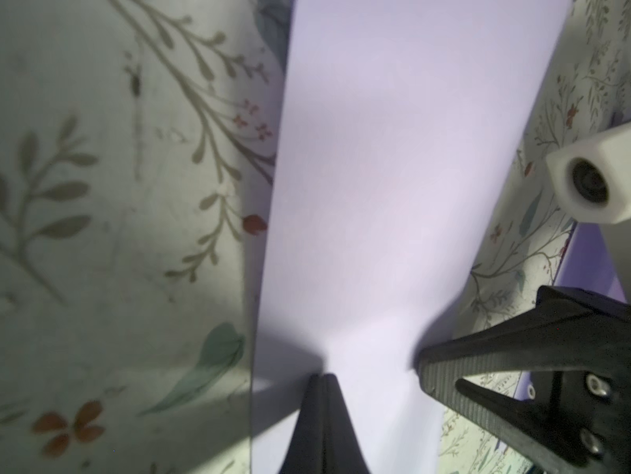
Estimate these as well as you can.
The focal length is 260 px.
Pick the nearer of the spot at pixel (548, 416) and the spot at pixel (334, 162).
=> spot at pixel (334, 162)
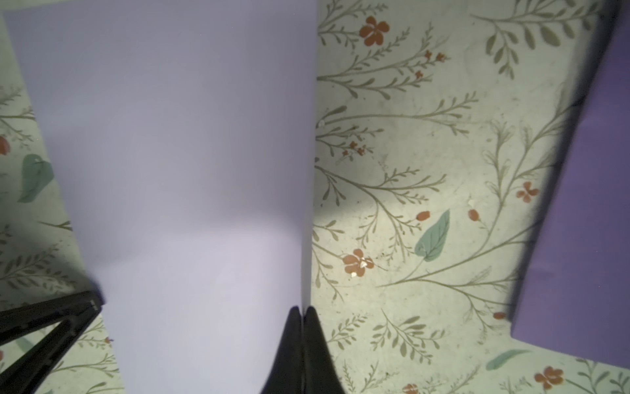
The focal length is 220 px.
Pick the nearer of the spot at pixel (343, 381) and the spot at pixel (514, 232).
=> spot at pixel (514, 232)
